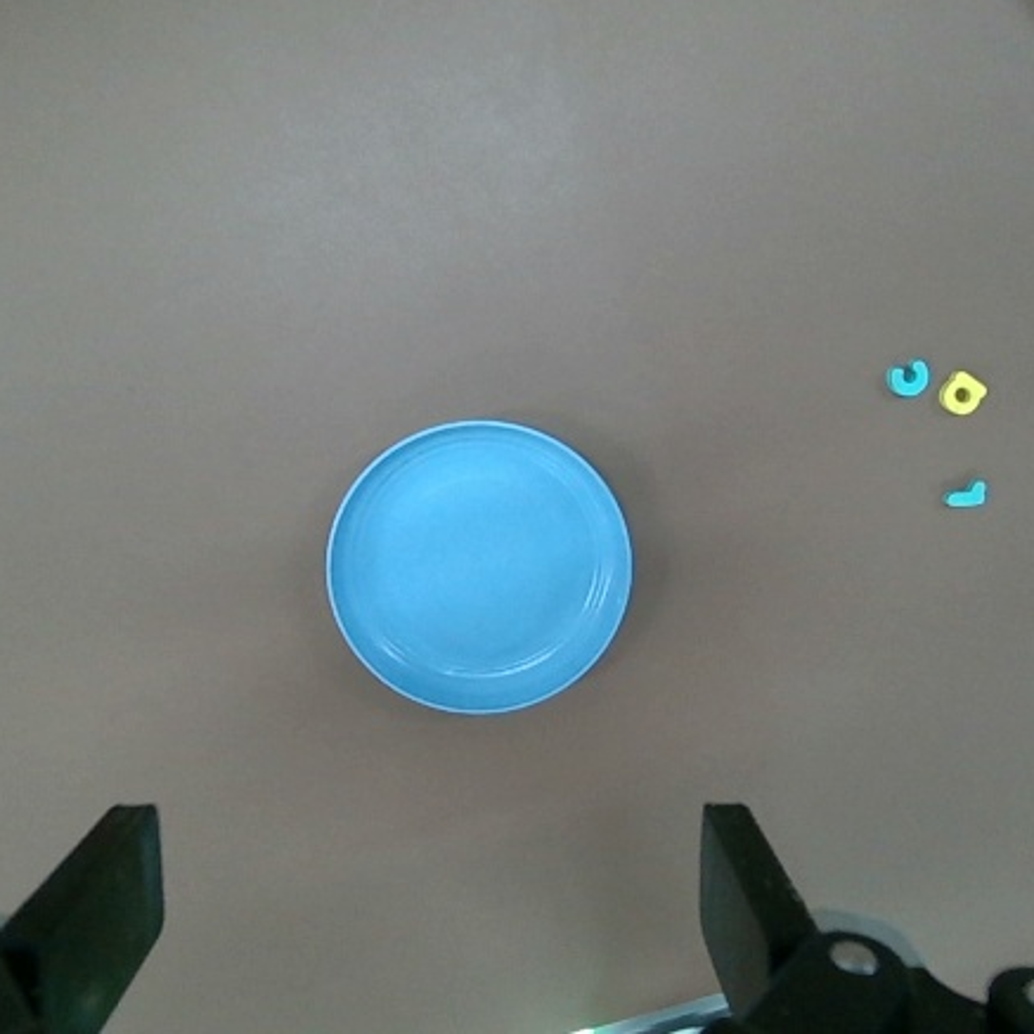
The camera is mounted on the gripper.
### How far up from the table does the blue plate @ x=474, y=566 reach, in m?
0.018

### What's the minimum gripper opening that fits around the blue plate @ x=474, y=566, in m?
0.196

